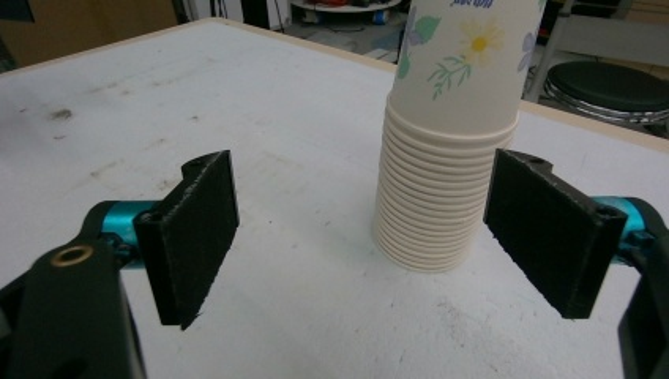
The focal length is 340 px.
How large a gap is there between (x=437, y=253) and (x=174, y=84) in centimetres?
40.7

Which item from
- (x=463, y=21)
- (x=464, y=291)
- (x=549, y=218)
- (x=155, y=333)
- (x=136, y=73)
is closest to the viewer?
(x=549, y=218)

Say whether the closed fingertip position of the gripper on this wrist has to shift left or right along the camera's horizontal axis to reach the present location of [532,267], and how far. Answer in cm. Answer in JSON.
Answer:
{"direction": "right", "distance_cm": 4.3}

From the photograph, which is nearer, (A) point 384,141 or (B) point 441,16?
(B) point 441,16

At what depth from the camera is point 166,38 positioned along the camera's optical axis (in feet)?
1.946

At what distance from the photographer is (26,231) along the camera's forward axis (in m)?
0.260

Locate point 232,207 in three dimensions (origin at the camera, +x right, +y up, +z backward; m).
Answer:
(-0.033, -0.006, -0.111)

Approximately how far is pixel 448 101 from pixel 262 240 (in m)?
0.162

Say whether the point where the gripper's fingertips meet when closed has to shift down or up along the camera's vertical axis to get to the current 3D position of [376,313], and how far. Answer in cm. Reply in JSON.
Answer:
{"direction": "down", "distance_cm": 7.0}

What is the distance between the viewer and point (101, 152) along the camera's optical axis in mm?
337

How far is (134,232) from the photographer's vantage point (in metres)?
0.072

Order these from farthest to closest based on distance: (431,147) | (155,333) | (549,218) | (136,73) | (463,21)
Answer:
(136,73)
(155,333)
(431,147)
(463,21)
(549,218)

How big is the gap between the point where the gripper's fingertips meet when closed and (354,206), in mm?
169

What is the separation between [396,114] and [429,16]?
0.051 metres

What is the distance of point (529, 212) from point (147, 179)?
308mm

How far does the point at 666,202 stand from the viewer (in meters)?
0.286

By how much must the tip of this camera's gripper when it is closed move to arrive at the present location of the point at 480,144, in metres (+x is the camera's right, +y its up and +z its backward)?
(0.064, 0.029, -0.057)

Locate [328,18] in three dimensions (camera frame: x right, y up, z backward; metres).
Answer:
(-0.044, 1.470, -2.942)

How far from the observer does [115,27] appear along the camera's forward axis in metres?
1.638

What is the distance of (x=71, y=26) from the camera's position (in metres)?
1.515

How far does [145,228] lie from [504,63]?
148 millimetres

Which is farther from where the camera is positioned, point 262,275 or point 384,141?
point 262,275

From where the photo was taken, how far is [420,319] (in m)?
0.208

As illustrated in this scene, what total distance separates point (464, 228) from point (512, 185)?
116 millimetres

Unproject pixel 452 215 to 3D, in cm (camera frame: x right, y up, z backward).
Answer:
(6.8, -1.5, -19.8)

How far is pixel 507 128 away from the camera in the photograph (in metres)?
0.172

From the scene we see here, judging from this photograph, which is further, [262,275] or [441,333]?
[262,275]
